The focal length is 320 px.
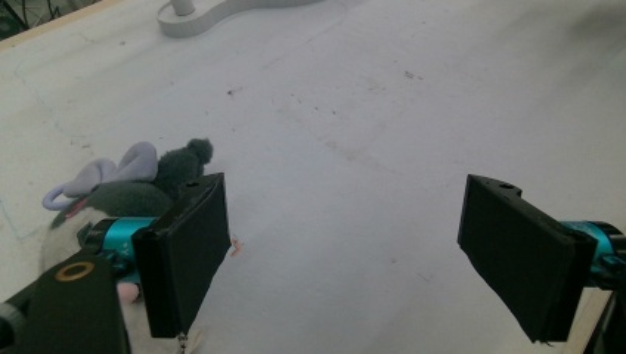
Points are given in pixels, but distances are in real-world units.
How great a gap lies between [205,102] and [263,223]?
0.12m

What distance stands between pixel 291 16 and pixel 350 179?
21.2 cm

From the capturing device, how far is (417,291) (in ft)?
0.52

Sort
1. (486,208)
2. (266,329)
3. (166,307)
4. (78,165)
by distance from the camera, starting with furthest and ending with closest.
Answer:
(78,165) → (266,329) → (486,208) → (166,307)

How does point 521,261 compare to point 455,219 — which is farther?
point 455,219

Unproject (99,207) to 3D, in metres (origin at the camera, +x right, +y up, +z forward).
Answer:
(-0.087, -0.012, 0.129)

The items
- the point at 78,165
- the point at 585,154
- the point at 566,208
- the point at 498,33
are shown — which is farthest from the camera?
the point at 498,33

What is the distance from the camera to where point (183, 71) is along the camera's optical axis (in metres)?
0.28

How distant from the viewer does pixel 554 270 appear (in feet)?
0.22

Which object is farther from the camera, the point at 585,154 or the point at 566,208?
the point at 585,154

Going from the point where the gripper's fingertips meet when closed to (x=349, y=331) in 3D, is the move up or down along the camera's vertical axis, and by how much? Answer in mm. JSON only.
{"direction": "down", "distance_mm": 65}

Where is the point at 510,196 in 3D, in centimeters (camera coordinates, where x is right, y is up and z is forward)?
(5.2, -0.5, 8.4)

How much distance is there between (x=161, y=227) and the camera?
0.225ft

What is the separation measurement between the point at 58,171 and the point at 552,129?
13.51 inches

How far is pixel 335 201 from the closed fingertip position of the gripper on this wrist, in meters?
0.08

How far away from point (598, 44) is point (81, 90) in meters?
0.44

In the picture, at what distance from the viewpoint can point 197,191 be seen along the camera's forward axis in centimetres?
8.8

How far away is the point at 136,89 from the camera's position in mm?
274

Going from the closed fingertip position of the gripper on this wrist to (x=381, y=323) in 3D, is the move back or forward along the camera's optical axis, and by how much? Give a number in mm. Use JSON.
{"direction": "forward", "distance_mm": 38}

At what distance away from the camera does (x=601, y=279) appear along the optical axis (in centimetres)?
6.9

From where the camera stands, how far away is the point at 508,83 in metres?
0.24

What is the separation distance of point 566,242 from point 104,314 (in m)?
0.09

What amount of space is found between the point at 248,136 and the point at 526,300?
0.19 meters

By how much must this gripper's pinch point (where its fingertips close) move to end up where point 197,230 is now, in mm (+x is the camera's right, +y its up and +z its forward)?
(-38, -6, -34)

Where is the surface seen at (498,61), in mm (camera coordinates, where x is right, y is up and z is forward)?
(152, 95, 262)

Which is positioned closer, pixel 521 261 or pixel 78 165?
pixel 521 261

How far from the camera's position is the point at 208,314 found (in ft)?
0.52
